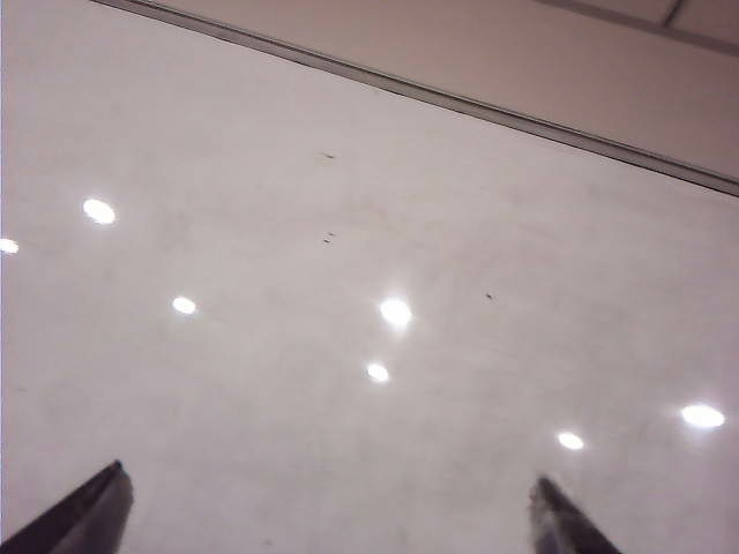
How far is it from the fingertips to the whiteboard at (346, 289)? Reply in plain English.
Estimated at 0.278 m.
